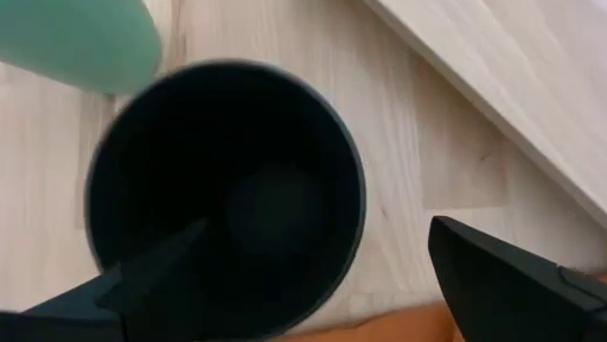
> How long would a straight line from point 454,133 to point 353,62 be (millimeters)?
74 millimeters.
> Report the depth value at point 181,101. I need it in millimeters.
120 millimeters.
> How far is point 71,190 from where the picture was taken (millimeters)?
237 millimeters.
